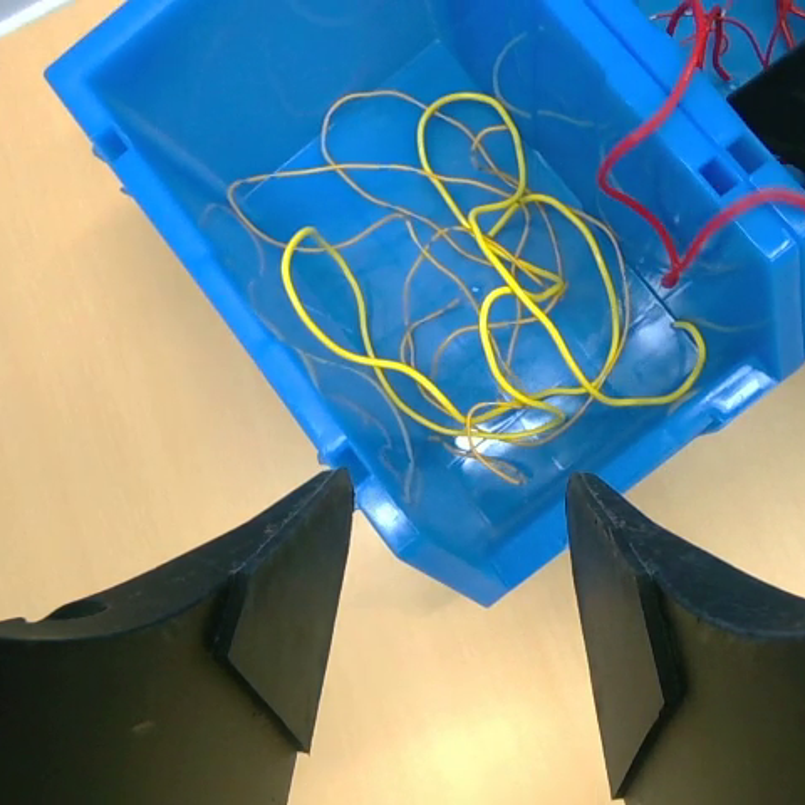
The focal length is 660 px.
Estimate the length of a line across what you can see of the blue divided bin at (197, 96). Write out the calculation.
True size ≈ 16.4 cm
Edge pixels: (248, 350), (659, 32)
Size in pixels = √((659 - 248)² + (350 - 32)²) = 520 px
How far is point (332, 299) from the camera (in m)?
0.32
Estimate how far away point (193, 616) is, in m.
0.07
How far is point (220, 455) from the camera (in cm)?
32.5
